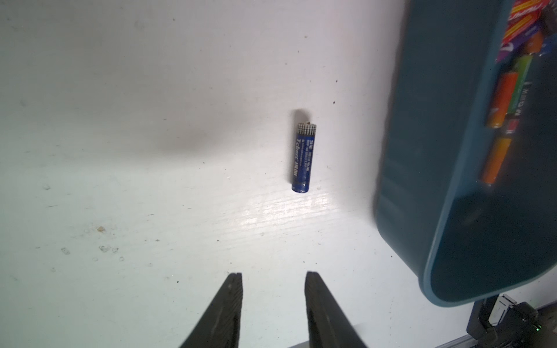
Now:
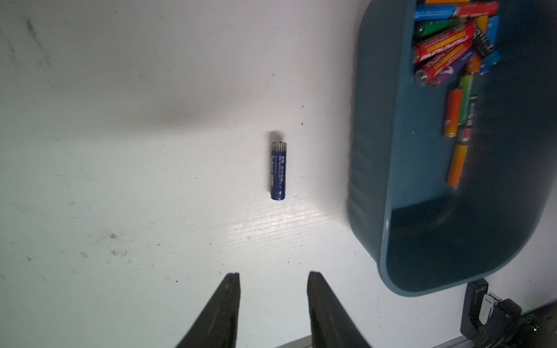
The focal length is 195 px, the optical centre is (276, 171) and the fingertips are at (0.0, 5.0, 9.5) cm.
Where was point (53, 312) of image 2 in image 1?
[29, 316]
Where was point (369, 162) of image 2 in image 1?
[418, 152]
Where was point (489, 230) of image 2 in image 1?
[527, 234]
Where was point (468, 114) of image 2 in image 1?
[518, 102]
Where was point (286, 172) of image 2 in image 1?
[312, 160]
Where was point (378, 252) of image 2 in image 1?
[423, 261]
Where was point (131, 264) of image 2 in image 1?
[124, 262]
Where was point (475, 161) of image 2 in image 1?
[515, 157]
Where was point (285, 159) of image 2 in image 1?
[313, 144]
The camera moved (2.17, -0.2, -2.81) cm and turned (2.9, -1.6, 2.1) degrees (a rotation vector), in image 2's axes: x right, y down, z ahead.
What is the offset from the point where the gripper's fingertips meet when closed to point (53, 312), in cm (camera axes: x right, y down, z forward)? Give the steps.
In image 1: (29, 316)
Lens distortion: small
With the camera's turn undone = (29, 316) rotated by (-2.9, 1.6, -2.1) degrees = (39, 336)
Parallax in y = 336 - 312 = 24 px
Pixels from centre = 336 - 171 = 165 px
Depth = (focal length × move down - pixels from centre × move ahead) / parallax = (195 × (-0.2) - 165 × (-2.81)) / 24 = (-39 - (-463.65)) / 24 = 424.65 / 24 = 17.7 cm
Right of the camera ≈ -20.3 cm
Down from the camera ≈ 12.0 cm
Offset = (right, down, depth) - fingertips = (-20.3, 12.0, 17.7) - (0.0, 5.0, 9.5) = (-20.3, 7.0, 8.2) cm
Is that point where the fingertips would close? no
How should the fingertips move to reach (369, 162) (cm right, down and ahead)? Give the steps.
In image 1: (418, 152)
Lens distortion: small
With the camera's turn undone = (418, 152) rotated by (-2.9, 1.6, -2.1) degrees = (425, 156)
Parallax in x = 425 - 369 = 56 px
Pixels from centre = 425 - 276 = 149 px
Depth = (focal length × move right - pixels from centre × move ahead) / parallax = (195 × 2.17 - 149 × (-2.81)) / 56 = (423.15 - (-418.69)) / 56 = 841.84 / 56 = 15.0 cm
Right of the camera = (x - centre x) × depth / focal length = (369 - 276) × 15.0 / 195 = 7.2 cm
Down from the camera = (y - centre y) × depth / focal length = (162 - 171) × 15.0 / 195 = -0.7 cm
Offset = (right, down, depth) - fingertips = (7.2, -0.7, 15.0) - (0.0, 5.0, 9.5) = (7.2, -5.7, 5.5) cm
Is that point where the fingertips would close? no
